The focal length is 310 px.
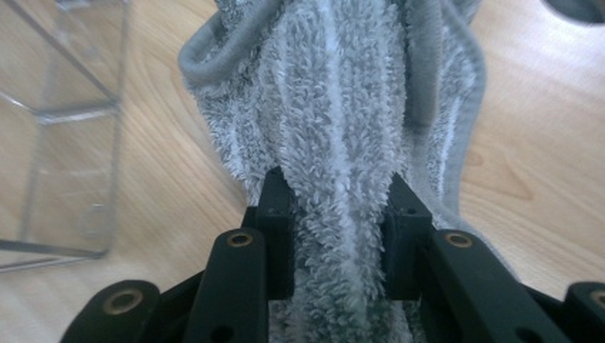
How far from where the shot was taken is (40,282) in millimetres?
137

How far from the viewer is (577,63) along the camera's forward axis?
16.3 centimetres

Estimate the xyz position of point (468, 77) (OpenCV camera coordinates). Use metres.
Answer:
(0.083, -0.046, 0.153)

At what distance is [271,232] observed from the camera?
0.075m

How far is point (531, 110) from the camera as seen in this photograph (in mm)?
155

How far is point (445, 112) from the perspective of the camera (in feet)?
0.482

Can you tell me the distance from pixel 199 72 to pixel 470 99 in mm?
125

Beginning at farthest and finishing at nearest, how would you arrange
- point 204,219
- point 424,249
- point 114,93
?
1. point 114,93
2. point 204,219
3. point 424,249

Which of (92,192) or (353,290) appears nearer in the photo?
(353,290)

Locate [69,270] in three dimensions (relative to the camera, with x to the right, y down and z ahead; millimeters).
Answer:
(-104, 45, 138)

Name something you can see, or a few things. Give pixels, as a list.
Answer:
- grey towel [336,120]

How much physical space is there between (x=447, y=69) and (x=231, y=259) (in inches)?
5.64

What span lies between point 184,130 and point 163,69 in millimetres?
43

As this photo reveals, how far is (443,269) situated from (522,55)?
0.160 meters

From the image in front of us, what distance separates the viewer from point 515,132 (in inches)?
5.95

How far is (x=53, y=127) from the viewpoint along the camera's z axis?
16.4 cm

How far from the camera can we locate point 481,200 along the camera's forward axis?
14.0 centimetres

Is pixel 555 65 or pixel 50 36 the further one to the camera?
pixel 50 36
